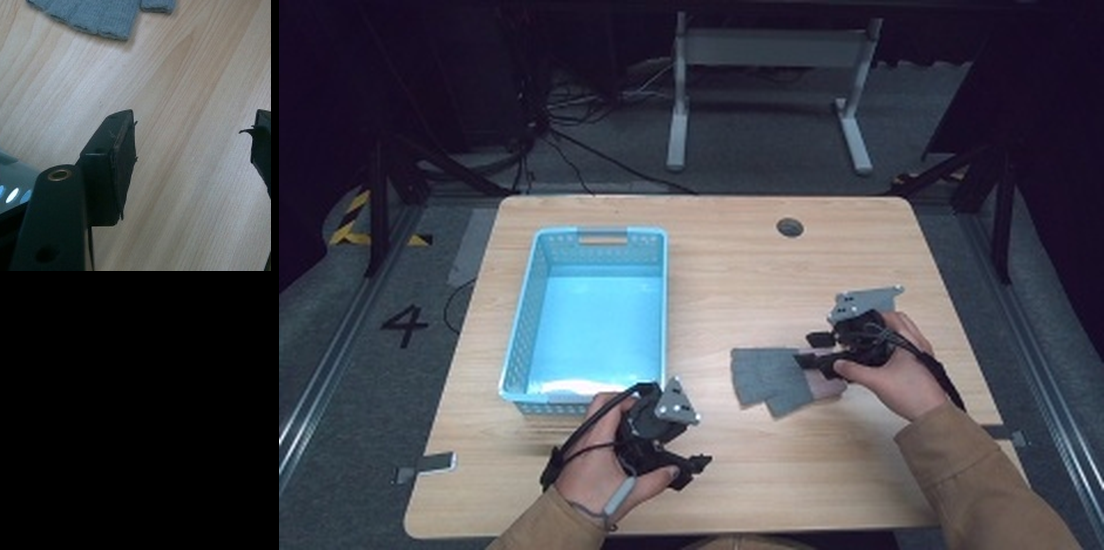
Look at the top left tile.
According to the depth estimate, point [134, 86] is 19.9 cm from the camera.
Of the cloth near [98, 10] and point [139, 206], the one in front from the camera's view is point [139, 206].
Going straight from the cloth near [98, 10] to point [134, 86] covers 7.3 cm.
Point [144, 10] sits 21.8 cm from the camera.
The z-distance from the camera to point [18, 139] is 19.4 cm.
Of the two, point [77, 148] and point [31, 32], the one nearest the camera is point [77, 148].
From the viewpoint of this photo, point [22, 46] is 21.6 cm away.
